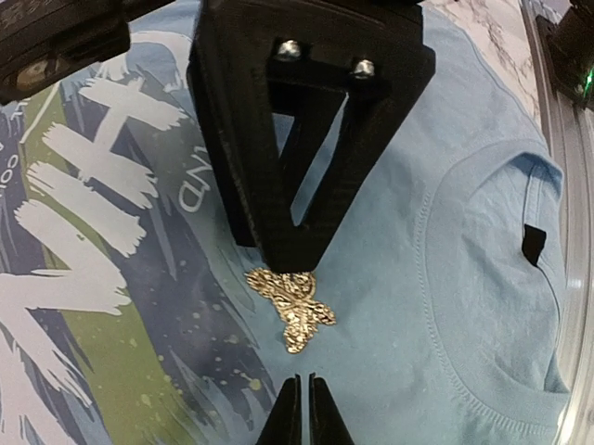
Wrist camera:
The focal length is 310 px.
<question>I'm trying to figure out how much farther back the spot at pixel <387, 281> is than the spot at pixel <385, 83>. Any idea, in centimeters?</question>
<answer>6.1 centimetres</answer>
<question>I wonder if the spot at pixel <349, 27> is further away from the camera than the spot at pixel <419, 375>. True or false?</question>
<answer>false</answer>
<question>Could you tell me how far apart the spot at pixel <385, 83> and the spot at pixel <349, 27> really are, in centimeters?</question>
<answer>1.9 centimetres</answer>
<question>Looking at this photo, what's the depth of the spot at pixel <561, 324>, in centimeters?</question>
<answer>14.2 centimetres</answer>
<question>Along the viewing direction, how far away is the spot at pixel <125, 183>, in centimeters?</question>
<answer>15.3 centimetres</answer>
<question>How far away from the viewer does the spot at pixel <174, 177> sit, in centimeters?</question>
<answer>15.6 centimetres</answer>
